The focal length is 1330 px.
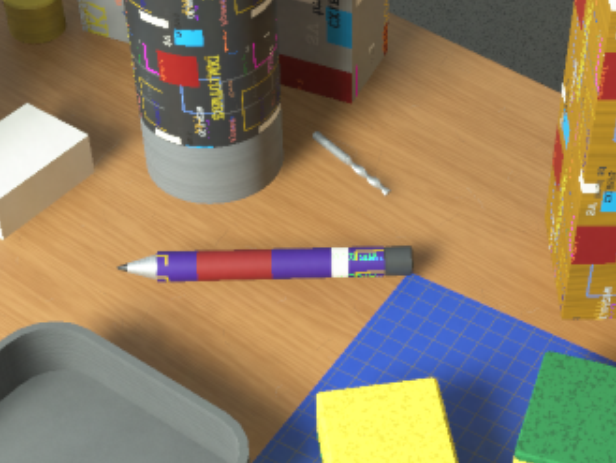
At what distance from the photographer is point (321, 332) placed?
0.669 m

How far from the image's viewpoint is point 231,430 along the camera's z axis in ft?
1.928

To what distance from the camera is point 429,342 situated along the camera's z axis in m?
0.662

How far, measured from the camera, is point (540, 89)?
80.6 cm

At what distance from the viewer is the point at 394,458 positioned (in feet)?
1.879

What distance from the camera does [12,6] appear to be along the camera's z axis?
0.827 meters

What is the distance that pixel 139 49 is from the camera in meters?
0.684

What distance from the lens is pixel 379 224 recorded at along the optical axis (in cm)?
72.4
